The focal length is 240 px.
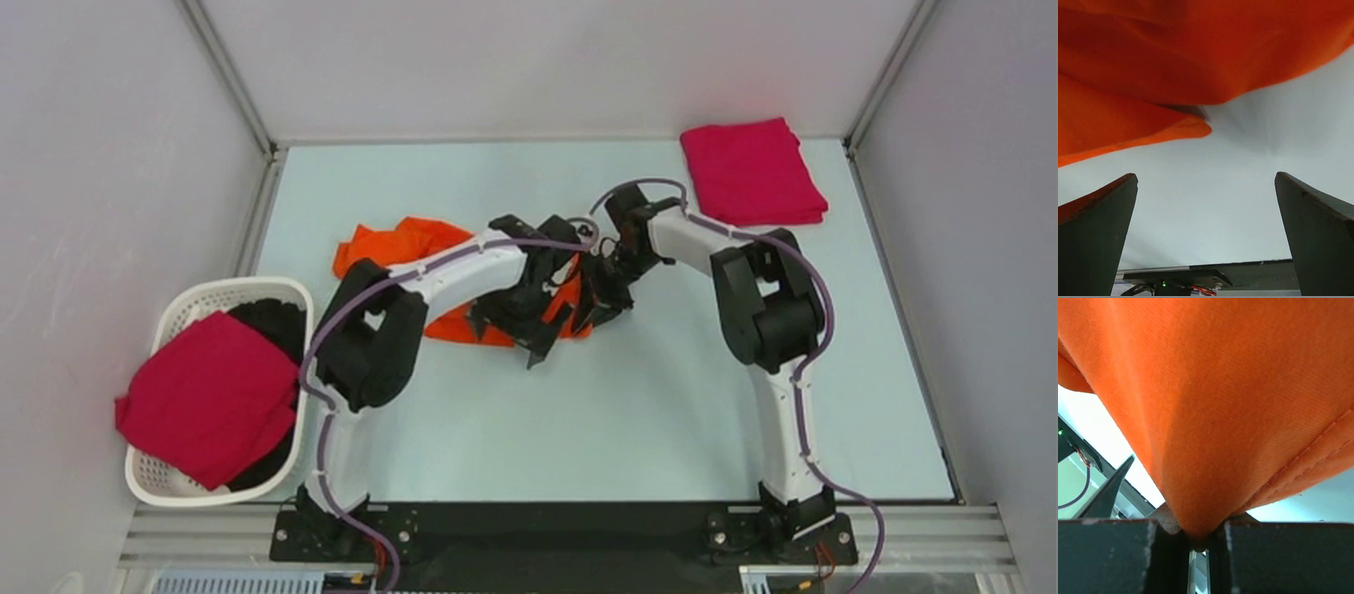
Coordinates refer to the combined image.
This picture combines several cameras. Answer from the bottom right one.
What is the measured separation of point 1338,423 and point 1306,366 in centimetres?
2.1

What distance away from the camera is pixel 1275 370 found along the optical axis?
0.067 metres

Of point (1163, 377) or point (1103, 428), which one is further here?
point (1103, 428)

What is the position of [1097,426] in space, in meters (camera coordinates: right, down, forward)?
(-0.153, -0.028, 0.335)

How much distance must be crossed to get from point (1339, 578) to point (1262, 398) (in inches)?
1.97

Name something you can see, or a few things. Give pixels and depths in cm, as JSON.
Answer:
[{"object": "orange cloth", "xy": [1237, 396], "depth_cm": 6.9}]

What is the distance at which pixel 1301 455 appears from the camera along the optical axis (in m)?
0.081

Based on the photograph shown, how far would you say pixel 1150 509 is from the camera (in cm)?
43.3

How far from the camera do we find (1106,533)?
33mm

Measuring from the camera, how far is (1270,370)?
0.218 feet

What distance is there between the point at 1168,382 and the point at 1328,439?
0.175ft

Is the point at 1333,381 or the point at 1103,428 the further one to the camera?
the point at 1103,428

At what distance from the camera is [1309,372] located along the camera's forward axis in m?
0.068

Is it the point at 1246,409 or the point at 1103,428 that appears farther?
the point at 1103,428

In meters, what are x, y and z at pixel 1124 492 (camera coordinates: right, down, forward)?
(-0.172, 0.096, 0.497)

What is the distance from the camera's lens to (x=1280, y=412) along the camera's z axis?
71mm

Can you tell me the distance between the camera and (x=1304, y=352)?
0.066 m

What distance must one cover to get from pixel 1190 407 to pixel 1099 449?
396 millimetres
